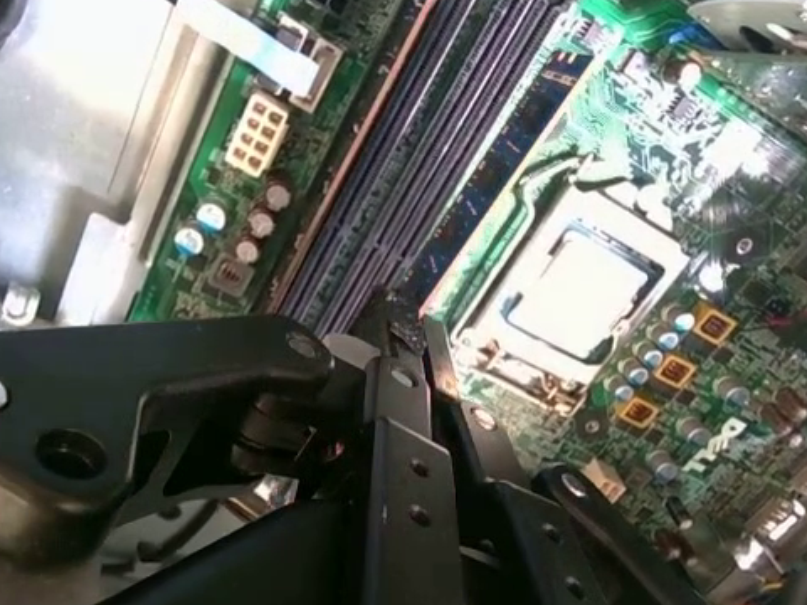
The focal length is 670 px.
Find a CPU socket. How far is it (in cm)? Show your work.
Pixel: (592, 266)
Endpoints: (500, 381), (633, 212)
Apparent size = sqrt((633 - 500)^2 + (381 - 212)^2) = 215 px
Actual size: about 6.6 cm
Distance from the camera = focal length * actual size / apparent size = 670 * 6.6 / 215 = 20.6 cm
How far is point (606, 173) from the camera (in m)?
0.19
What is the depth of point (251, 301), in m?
0.20
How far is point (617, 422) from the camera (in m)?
0.23
